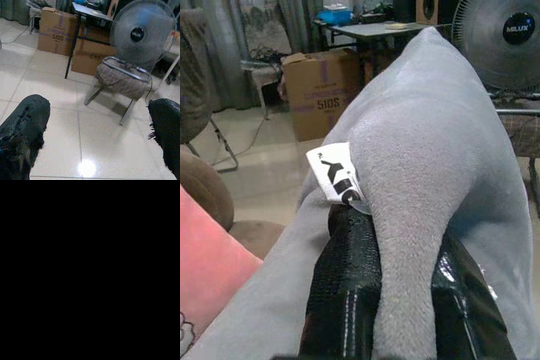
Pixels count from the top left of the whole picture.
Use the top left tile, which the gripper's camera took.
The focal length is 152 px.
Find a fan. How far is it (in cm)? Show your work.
Location: (138, 36)
Endpoints: (114, 19), (171, 45)
Size in pixels = sqrt((171 - 114)^2 + (45 - 19)^2) = 63 px
Physical size ≈ 44.8 cm
Depth = focal length * physical size / size in pixels = 152 * 44.8 / 63 = 108.1 cm
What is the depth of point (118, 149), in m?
1.060
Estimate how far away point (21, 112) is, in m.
0.073
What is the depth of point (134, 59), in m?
1.163
